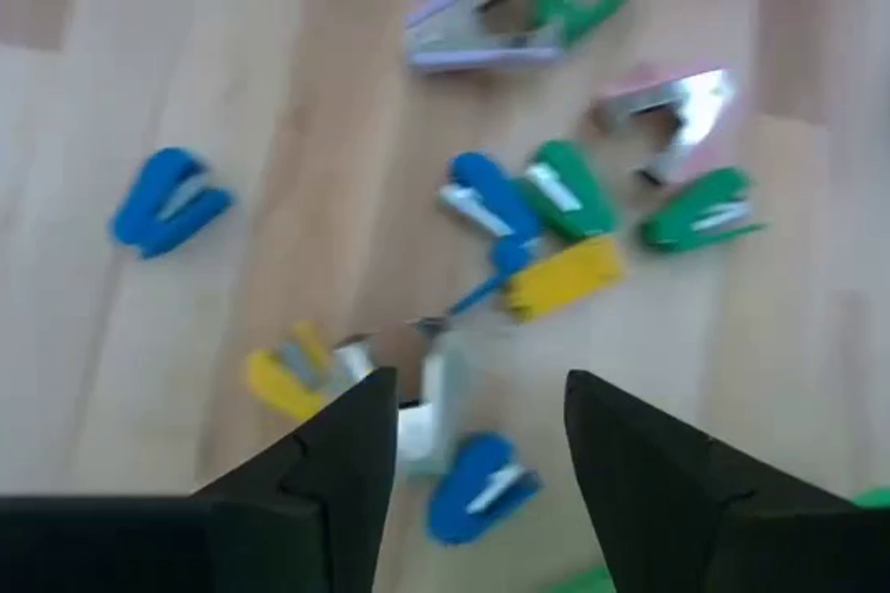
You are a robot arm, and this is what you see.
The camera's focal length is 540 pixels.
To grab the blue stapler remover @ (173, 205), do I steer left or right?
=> Left, that's it.
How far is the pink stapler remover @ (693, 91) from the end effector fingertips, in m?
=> Something like 0.150 metres.
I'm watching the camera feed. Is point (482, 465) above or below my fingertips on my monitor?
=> In the image, point (482, 465) is below the fingertips.
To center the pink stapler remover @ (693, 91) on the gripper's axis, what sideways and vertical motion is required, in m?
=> The gripper should go 0.083 metres right and 0.058 metres up.
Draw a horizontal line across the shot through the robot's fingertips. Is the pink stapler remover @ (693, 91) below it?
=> No.
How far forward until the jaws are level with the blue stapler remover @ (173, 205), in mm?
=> It's 90 millimetres.
